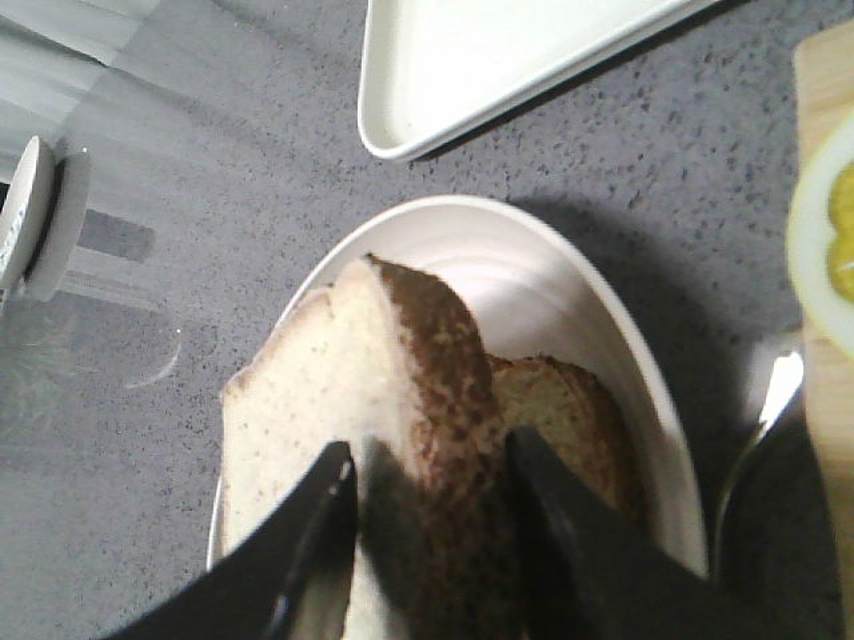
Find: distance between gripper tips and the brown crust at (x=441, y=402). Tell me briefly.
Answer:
The fingertips are 18 mm from the brown crust at (x=441, y=402).
